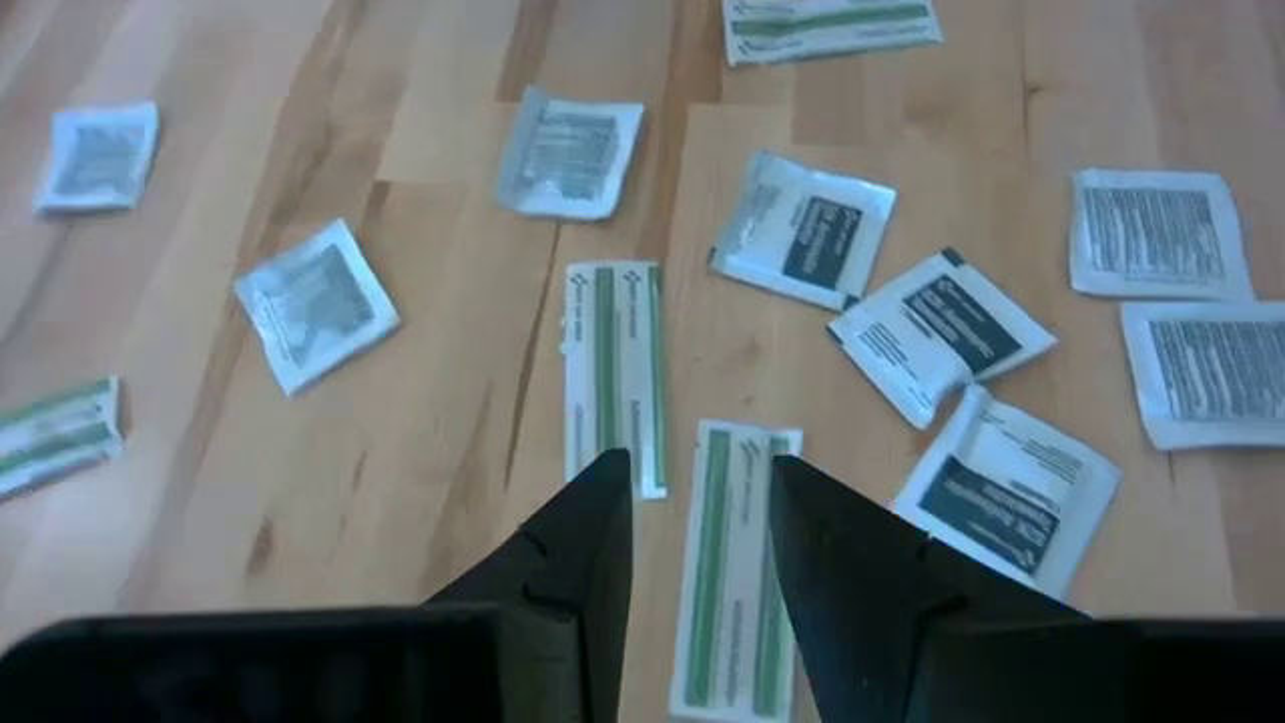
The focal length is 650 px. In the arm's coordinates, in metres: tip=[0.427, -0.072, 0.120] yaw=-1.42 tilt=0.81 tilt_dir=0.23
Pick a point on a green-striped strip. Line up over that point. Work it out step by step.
Green-striped strip: pixel (741, 563)
Where the gripper would land: (708, 577)
Gap right in the picture ≈ 0.011 m
Gap up in the picture ≈ 0.003 m
Picture right, in the arm's axes = (cos(yaw), sin(yaw)) = (cos(-1.42), sin(-1.42)) = (0.150, -0.989)
Picture up, in the arm's axes = (-sin(yaw), cos(yaw)) = (0.989, 0.150)
Move = gap right · picture right + gap up · picture up = 0.011 · (0.150, -0.989) + 0.003 · (0.989, 0.150) = (0.005, -0.010) m
New position = tip + move = (0.427, -0.072) + (0.005, -0.010) = (0.432, -0.082) m
Length of the move = √(0.005² + (-0.010)²) = 0.011 m
Already lined up (within 0.02 m)? 0.011 < 0.02, so yes
